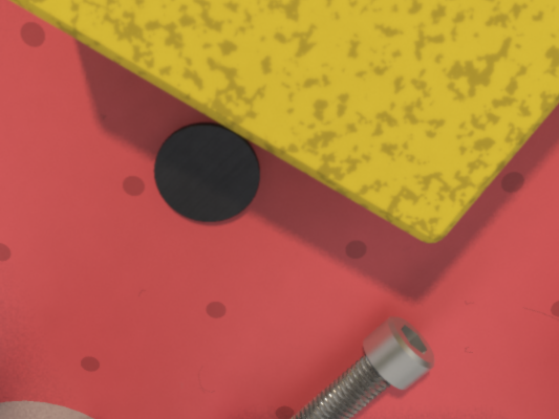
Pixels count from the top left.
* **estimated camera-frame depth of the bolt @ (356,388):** 159 millimeters
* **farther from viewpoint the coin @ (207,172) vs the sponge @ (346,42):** the coin
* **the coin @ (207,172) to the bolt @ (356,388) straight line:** 64 millimeters
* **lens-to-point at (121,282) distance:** 159 millimeters
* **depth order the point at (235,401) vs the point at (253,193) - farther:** the point at (235,401)
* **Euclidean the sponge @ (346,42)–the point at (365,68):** 5 millimeters
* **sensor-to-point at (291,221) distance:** 152 millimeters
